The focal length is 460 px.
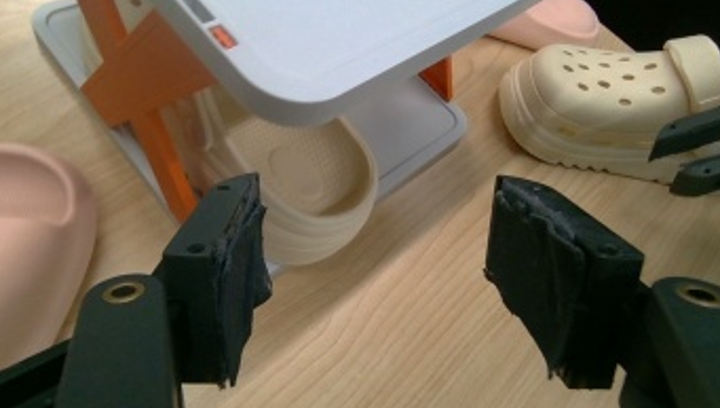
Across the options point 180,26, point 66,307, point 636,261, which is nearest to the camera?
point 636,261

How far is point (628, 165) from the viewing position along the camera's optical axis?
0.41 meters

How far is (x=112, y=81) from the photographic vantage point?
227 mm

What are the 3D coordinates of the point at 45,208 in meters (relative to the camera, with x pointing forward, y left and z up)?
(0.234, 0.169, -0.002)

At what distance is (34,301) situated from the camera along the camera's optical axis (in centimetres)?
20.6

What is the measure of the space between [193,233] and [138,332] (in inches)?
0.87

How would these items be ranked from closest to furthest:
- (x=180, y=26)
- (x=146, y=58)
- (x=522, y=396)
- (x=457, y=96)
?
(x=180, y=26)
(x=146, y=58)
(x=522, y=396)
(x=457, y=96)

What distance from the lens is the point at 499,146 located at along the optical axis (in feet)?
1.31

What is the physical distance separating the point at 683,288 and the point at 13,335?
247 millimetres

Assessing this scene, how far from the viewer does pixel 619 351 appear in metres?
0.08

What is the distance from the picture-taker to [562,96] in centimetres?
36.3

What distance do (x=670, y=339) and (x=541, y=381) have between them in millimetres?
271

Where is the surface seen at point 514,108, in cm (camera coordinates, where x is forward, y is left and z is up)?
(38.9, -12.7, 7.9)

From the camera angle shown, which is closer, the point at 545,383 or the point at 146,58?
the point at 146,58

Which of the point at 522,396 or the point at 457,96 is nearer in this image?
the point at 522,396

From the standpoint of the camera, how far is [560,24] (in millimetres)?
468

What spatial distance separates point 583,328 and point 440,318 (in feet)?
0.77

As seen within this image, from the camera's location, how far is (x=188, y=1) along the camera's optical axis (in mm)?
139

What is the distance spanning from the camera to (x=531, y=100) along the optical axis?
376mm

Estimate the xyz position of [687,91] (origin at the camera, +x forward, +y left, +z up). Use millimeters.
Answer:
(365, -250, 86)

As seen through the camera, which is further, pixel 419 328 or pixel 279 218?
pixel 419 328
